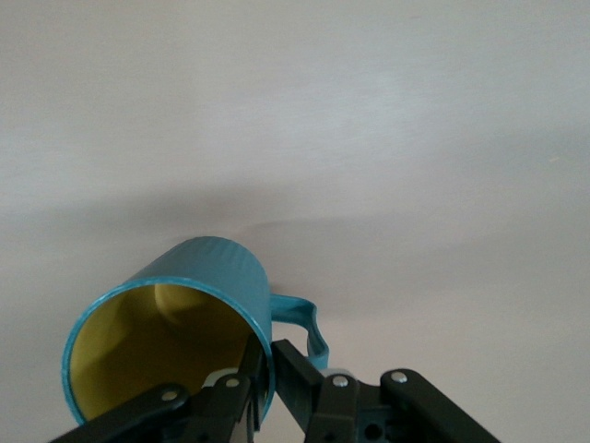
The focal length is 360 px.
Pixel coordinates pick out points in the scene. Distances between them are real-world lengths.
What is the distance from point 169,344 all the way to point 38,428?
0.584 feet

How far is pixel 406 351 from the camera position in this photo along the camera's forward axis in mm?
297

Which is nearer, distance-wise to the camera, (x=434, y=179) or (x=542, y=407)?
(x=434, y=179)

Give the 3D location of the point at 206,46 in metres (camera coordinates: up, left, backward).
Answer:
(0.122, 0.062, -0.245)

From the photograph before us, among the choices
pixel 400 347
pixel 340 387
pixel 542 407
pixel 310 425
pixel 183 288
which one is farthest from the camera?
pixel 542 407

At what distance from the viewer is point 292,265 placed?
277 millimetres

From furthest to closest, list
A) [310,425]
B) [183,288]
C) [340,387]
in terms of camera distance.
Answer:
[183,288] > [340,387] > [310,425]

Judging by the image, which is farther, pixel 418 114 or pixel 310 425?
pixel 418 114

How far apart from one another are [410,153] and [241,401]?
218 mm

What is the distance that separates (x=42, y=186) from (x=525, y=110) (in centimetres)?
36.1

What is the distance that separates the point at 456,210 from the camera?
27.8 cm

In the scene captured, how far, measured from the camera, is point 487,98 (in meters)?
0.265

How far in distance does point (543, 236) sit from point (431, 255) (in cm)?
9.4

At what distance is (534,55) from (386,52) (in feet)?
0.366

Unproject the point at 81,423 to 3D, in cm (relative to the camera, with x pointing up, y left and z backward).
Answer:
(-7.8, 8.4, -13.8)

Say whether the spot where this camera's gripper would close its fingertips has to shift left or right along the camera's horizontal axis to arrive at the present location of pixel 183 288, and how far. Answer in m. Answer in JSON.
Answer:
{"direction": "left", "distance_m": 0.061}

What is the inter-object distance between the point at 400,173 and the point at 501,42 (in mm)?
118

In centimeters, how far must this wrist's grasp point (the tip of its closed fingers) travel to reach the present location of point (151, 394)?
6.5

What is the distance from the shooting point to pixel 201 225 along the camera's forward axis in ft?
0.875

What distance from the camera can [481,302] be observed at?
0.294 m

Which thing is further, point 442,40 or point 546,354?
point 546,354

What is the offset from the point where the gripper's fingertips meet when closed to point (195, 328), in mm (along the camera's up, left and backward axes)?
(-7, 54, -63)

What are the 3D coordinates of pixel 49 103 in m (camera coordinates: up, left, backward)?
(0.082, 0.172, -0.245)

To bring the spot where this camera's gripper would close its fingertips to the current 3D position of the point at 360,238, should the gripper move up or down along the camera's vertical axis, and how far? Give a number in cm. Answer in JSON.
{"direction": "up", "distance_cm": 4.8}

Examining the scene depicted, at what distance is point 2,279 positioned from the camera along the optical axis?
0.264 meters

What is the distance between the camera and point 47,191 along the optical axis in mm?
255

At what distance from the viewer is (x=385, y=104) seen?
0.260 metres
